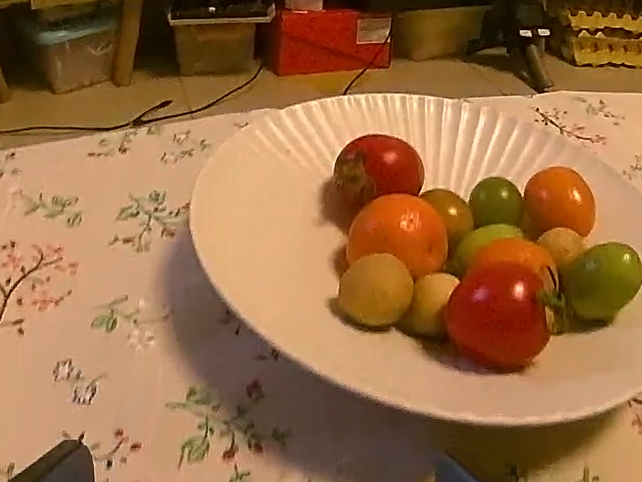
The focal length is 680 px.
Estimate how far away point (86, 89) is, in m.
1.16
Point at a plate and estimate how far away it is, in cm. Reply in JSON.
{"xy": [267, 241], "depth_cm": 27.2}
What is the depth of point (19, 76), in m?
1.16
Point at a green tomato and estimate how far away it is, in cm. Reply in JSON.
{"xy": [602, 282], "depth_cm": 23.3}
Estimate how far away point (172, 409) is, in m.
0.24
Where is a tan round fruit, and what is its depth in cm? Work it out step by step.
Position in the image: (373, 294)
Edge pixels: (349, 318), (403, 264)
Size in the image = √((403 − 349)² + (318 − 264)²) = 76 px
Real size ≈ 2.7 cm
Depth = focal length × real size / size in the image = 680 × 2.7 / 76 = 24.2 cm
